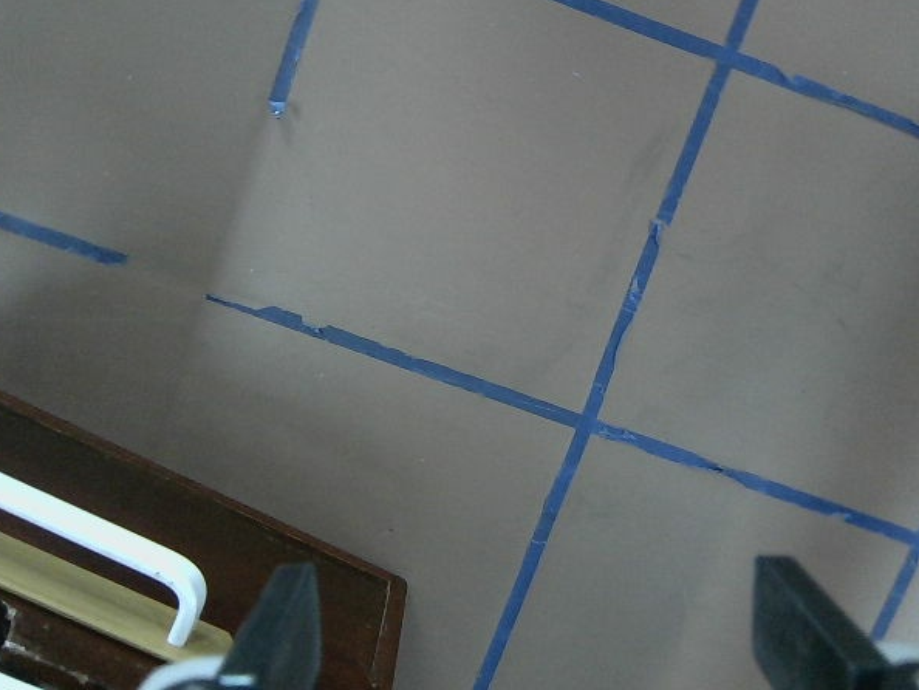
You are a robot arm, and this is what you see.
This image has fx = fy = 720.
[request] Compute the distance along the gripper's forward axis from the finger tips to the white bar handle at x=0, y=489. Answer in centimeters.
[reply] 13cm.
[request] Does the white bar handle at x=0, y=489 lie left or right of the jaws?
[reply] Left.
